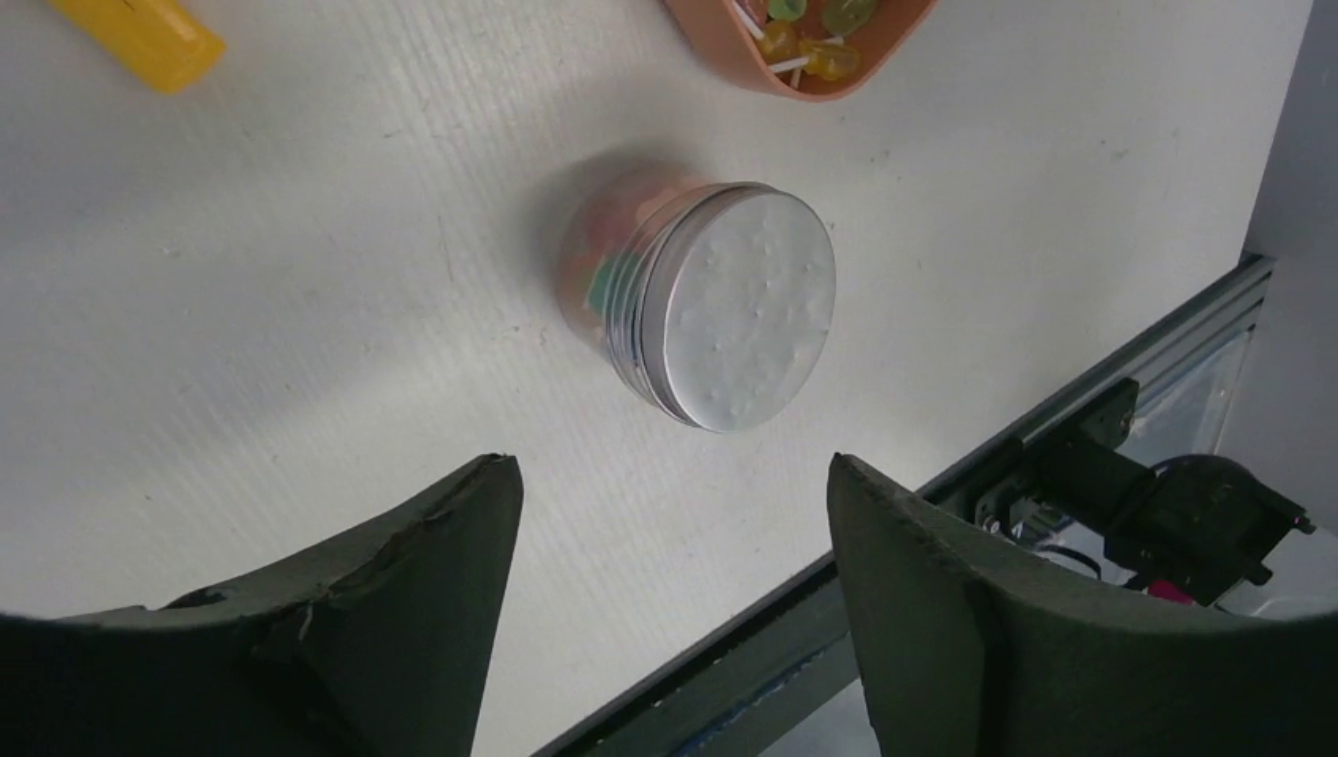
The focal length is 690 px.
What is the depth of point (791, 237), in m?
0.23
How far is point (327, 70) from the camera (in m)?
0.20
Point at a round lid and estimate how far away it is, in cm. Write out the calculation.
Pixel: (740, 290)
Edge pixels: (692, 421), (782, 194)
Apparent span = √((782 − 692)² + (421 − 194)²) = 244 px
True span ≈ 8.0 cm
Depth = focal length × true span / apparent span = 690 × 8.0 / 244 = 22.6 cm
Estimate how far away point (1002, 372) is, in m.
0.46
